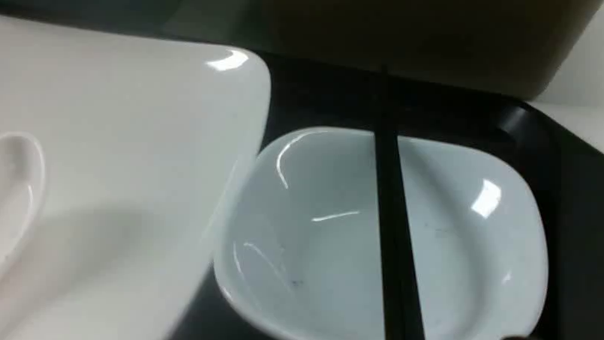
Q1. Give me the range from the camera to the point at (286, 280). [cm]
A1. About 27.4 cm from the camera.

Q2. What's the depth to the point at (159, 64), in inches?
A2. Around 14.7 in.

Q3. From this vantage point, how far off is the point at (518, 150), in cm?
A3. I'd estimate 34.4 cm.

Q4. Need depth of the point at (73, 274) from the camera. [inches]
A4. I'd estimate 10.9 in.

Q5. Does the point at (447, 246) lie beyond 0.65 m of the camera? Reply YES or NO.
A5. NO.

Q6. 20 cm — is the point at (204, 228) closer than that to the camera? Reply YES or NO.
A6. NO.

